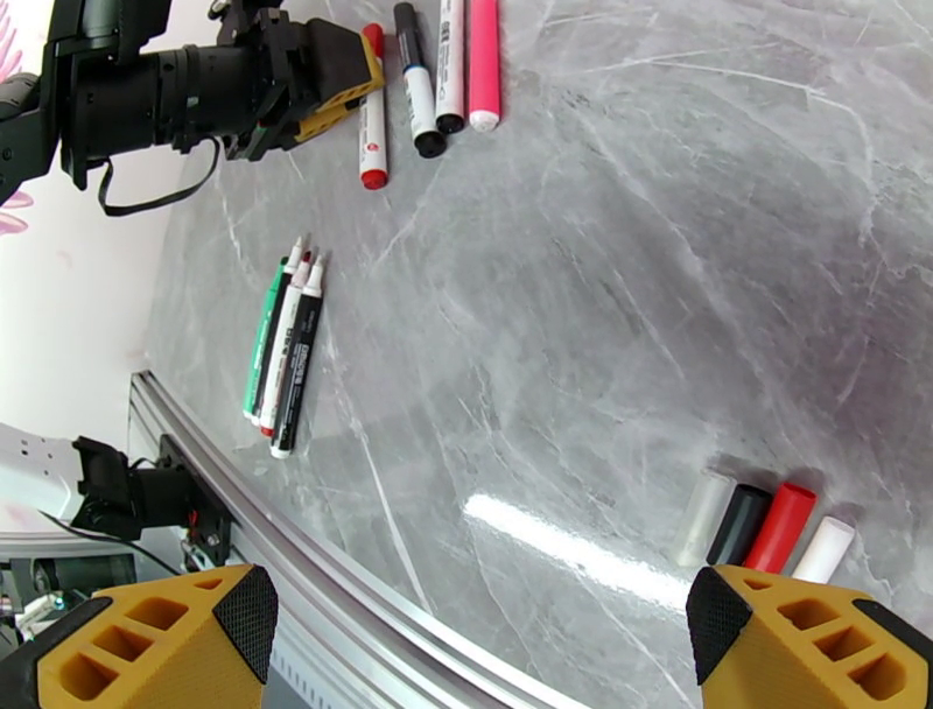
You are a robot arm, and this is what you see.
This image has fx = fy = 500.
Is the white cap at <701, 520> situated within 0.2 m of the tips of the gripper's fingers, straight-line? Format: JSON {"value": true}
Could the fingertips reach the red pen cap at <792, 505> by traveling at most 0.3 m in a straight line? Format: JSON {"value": true}
